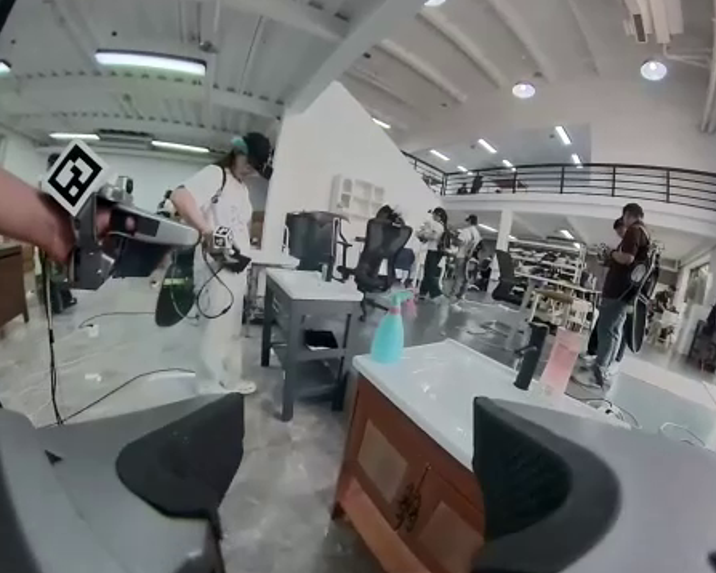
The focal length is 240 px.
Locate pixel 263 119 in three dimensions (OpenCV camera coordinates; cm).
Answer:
(-168.9, -299.6, 364.2)

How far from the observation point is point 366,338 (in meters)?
2.136

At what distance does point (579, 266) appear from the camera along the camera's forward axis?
4.793 metres

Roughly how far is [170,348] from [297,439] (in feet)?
4.715

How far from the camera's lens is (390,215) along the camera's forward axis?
87.19 inches

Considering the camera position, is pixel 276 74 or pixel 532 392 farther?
pixel 276 74

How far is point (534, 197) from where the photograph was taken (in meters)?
5.187

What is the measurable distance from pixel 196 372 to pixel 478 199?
7.689 metres

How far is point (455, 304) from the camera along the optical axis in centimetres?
405.5

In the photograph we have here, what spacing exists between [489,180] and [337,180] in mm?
5872

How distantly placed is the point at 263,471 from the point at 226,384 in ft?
2.257

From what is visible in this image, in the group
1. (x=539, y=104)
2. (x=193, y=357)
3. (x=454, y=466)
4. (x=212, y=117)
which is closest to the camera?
(x=454, y=466)

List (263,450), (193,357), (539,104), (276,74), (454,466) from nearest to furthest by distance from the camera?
(454,466), (263,450), (193,357), (276,74), (539,104)

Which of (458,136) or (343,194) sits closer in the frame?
(343,194)

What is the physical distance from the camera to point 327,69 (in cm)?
181.9

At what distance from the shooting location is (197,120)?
3.568m

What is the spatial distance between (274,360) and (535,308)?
209.7 cm

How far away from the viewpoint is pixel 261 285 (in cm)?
283.6

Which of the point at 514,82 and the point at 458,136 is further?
the point at 458,136

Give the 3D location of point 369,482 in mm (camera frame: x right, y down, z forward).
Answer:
(34, 573, 601)

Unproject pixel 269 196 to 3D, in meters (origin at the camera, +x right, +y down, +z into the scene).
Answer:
(-1.195, -1.227, 3.057)

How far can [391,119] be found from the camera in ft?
24.648

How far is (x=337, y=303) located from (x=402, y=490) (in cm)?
94.5
